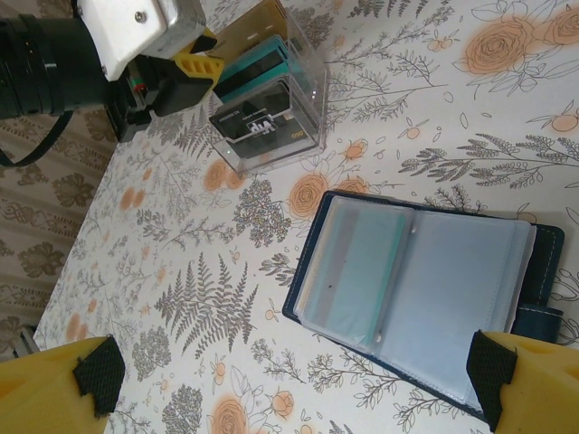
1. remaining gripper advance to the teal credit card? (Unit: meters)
0.133 m
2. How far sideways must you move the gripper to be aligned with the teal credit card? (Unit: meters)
0.043 m right
